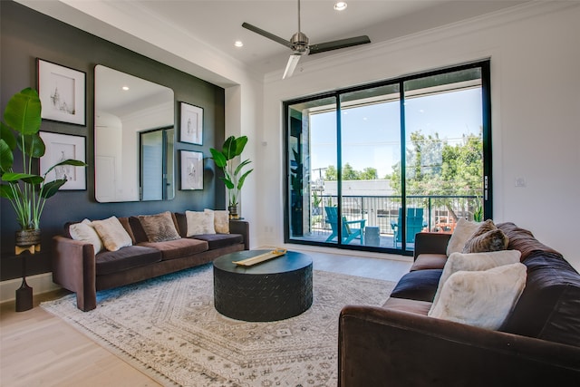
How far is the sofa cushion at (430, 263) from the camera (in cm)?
277.5
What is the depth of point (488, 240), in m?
1.81
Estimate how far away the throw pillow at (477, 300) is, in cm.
114.1
